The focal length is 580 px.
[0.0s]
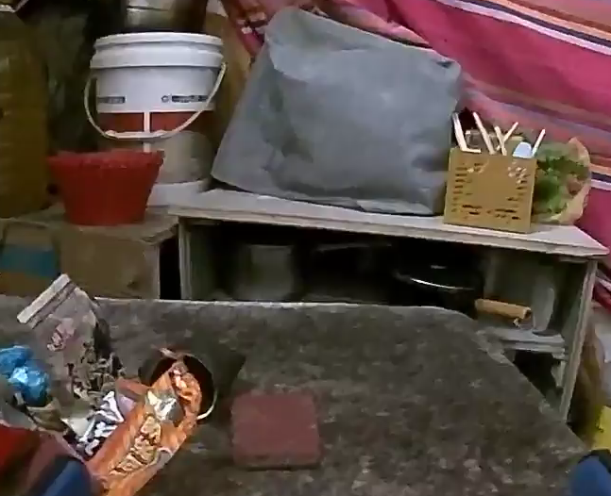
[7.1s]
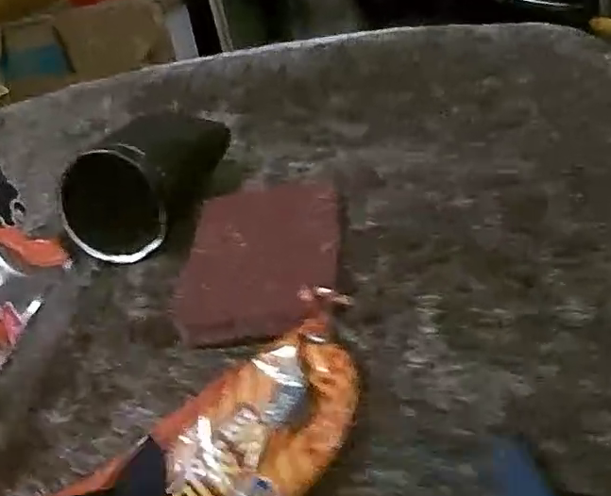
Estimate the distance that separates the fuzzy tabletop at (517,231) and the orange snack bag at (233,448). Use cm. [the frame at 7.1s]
They're about 14.8cm apart.
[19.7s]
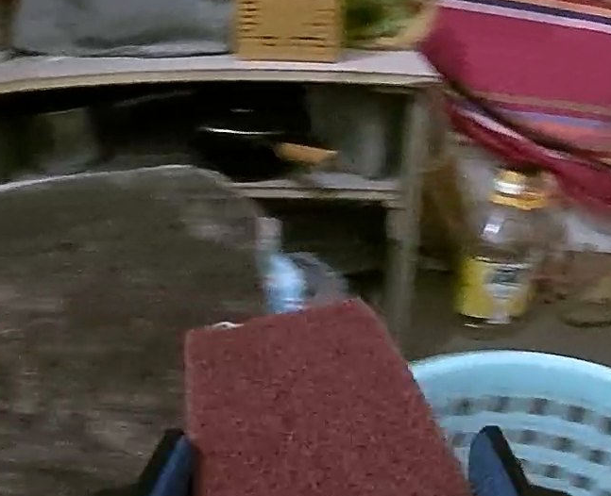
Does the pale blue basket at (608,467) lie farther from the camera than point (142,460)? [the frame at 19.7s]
yes
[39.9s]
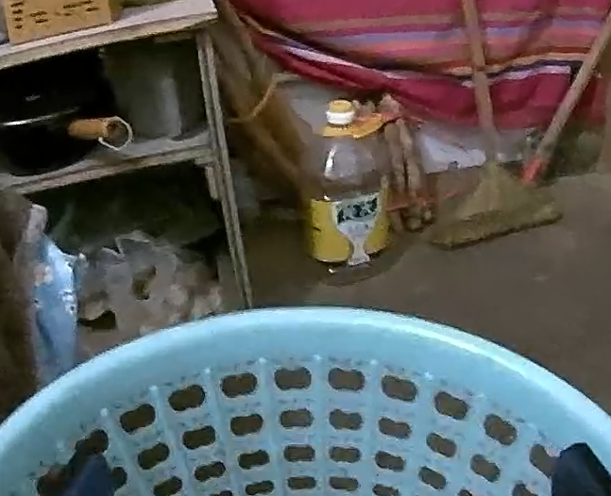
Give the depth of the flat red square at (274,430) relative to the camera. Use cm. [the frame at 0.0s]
The depth is 40.0cm.
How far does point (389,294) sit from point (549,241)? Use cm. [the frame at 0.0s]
Best guess: 31.9cm.
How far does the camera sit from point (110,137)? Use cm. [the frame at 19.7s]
Point (110,137) sits about 99.1cm away.
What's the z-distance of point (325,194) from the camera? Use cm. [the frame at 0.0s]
Its depth is about 109.6cm.
